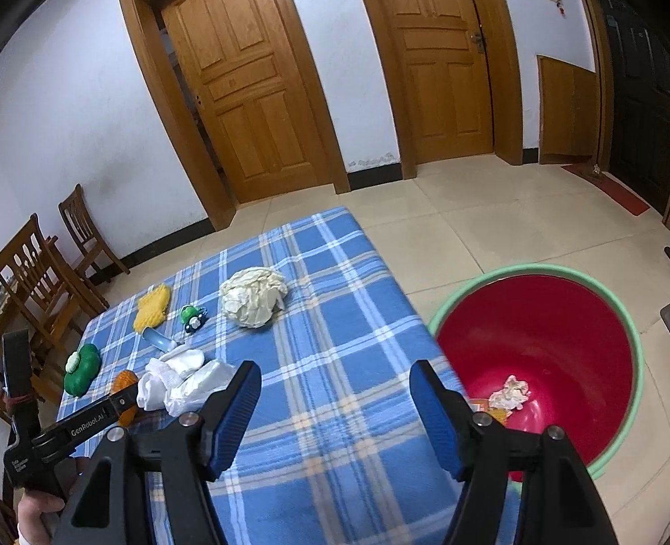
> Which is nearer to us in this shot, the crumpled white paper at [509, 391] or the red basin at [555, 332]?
the red basin
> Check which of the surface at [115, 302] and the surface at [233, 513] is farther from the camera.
the surface at [115, 302]
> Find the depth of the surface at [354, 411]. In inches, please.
6.9 inches
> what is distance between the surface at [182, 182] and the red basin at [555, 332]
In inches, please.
77.4 inches
